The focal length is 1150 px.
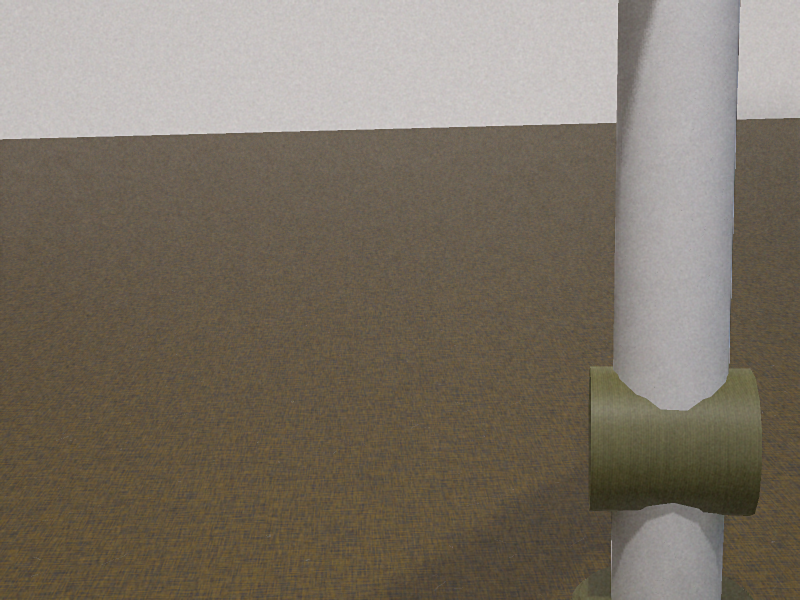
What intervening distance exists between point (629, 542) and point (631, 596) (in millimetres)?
28

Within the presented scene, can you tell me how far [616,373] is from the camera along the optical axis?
563mm

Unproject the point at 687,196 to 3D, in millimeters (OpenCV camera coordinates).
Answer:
(131, -47, 525)

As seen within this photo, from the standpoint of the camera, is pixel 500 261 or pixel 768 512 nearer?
pixel 768 512

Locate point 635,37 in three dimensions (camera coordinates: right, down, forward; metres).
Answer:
(0.108, -0.120, 0.525)

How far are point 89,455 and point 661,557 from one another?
0.53 meters

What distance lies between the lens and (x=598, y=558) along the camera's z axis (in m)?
0.72

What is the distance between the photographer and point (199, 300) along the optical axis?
149.0 centimetres

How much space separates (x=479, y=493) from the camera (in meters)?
0.82

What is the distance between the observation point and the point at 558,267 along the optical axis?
165.1 cm

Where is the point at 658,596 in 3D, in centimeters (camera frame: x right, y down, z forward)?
(12.6, 14.5, 56.2)

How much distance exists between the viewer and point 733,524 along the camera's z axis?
2.498 ft

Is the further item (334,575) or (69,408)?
(69,408)

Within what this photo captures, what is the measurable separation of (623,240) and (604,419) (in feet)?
0.28

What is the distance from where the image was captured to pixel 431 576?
0.70 meters

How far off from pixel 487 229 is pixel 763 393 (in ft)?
3.29

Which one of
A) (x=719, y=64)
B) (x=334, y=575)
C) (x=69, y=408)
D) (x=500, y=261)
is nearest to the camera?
(x=719, y=64)

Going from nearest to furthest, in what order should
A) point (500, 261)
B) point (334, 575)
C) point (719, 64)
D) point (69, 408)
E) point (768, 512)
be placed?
point (719, 64), point (334, 575), point (768, 512), point (69, 408), point (500, 261)

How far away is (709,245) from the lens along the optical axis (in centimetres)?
53.0

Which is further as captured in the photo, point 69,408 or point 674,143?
point 69,408

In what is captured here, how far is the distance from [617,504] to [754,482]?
2.55 inches

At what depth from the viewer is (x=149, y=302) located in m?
1.49

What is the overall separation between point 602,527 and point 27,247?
1.42m
